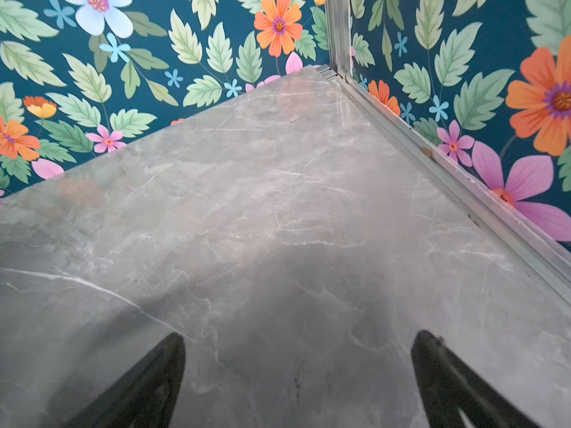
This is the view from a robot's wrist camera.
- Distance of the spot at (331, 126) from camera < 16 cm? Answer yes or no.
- no
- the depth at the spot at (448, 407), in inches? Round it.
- 3 in
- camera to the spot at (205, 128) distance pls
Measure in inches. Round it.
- 17 in
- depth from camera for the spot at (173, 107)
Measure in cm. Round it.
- 45 cm
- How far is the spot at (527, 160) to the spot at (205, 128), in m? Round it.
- 0.45 m
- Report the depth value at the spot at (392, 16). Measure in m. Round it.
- 0.33 m
